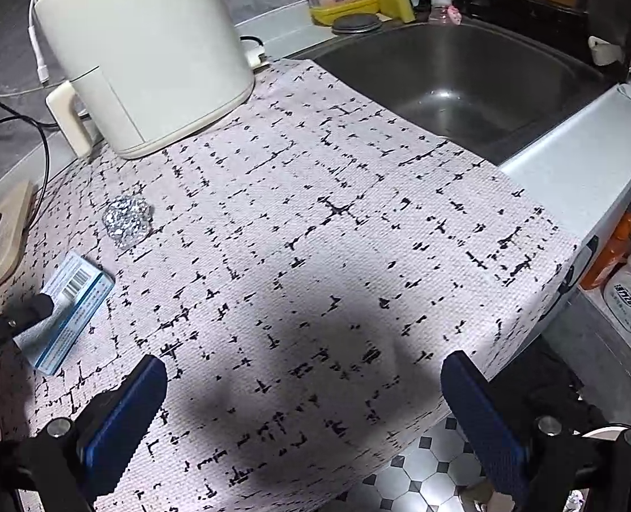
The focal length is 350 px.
Operator: I'm trying to tell which is farther from the camera, the spot at pixel (250, 38) or the spot at pixel (557, 72).
a: the spot at pixel (557, 72) b: the spot at pixel (250, 38)
Robot: b
Operator: I'm trying to tell which is farther from the camera, the spot at pixel (137, 502) or the spot at pixel (42, 224).
a: the spot at pixel (137, 502) b: the spot at pixel (42, 224)
Robot: b
Operator: I'm trying to tell which is farther from the camera, the spot at pixel (174, 296) or the spot at pixel (251, 426).
a: the spot at pixel (174, 296) b: the spot at pixel (251, 426)
Robot: a
Operator: How long would a straight line from the spot at pixel (137, 502) to the spot at pixel (251, 426) be?
a: 9.5 centimeters b: 6.7 centimeters
Robot: a
Operator: Tell me how far into the scene the spot at pixel (434, 55) sits, measured from the camera.
a: 166.1 centimeters b: 90.5 centimeters c: 49.3 centimeters d: 304.7 centimeters
Robot: c
